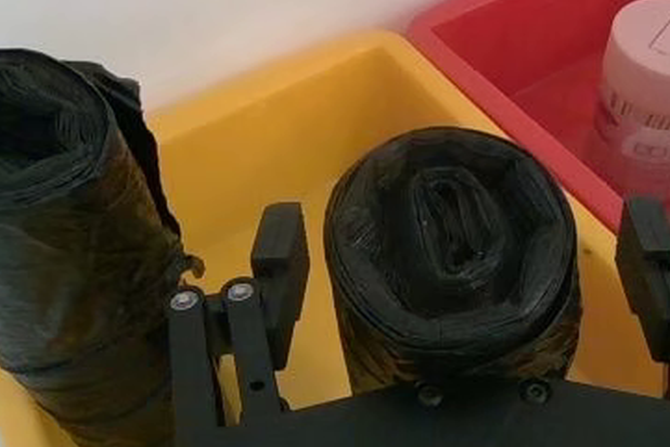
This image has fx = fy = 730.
1. How wide does the hand have to open to take the garbage bag? Use metres. Reply in plain English.
roughly 0.048 m
2. distance camera the garbage bag
Use metres. Reply in plain English.
That's 0.133 m.
